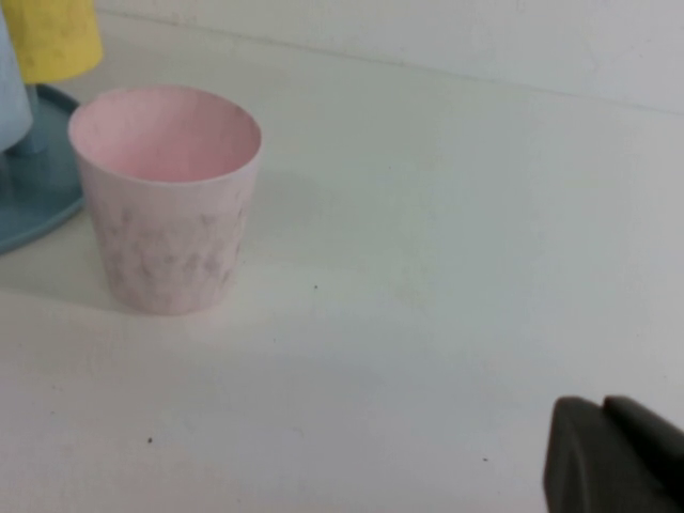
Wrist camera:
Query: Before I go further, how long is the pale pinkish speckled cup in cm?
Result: 10.4 centimetres
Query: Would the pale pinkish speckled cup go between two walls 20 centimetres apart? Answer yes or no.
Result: yes
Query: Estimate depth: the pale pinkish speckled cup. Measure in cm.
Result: 31.4 centimetres
